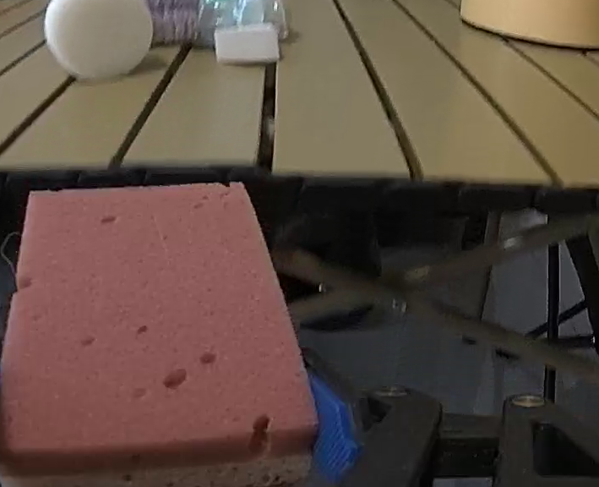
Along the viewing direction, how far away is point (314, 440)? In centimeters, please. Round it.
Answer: Approximately 12 centimeters.
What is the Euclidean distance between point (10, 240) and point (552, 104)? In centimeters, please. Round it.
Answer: Approximately 106 centimeters.
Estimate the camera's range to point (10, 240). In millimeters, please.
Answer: Approximately 1122 millimeters.
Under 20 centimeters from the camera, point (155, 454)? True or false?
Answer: True.
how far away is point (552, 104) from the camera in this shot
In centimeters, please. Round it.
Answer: Approximately 32 centimeters.
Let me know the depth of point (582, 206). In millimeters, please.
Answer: Approximately 238 millimeters.
